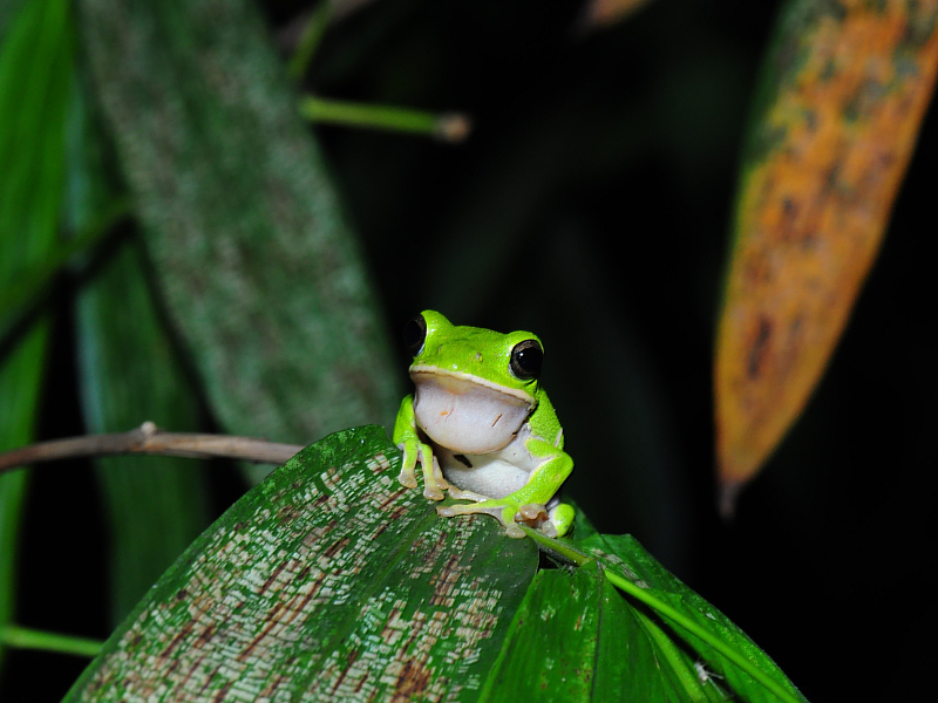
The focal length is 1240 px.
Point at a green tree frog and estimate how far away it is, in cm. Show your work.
Pixel: (483, 425)
Edges: (425, 311), (546, 533)
Size in pixels = sqrt((546 - 425)**2 + (533 - 311)**2) = 253 px
True size ~ 2.6 cm
Distance from the camera = focal length * true size / size in pixels = 1240 * 2.6 / 253 = 12.7 cm
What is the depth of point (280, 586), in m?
0.087
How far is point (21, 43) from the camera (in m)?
0.131
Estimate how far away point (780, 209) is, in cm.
11.7
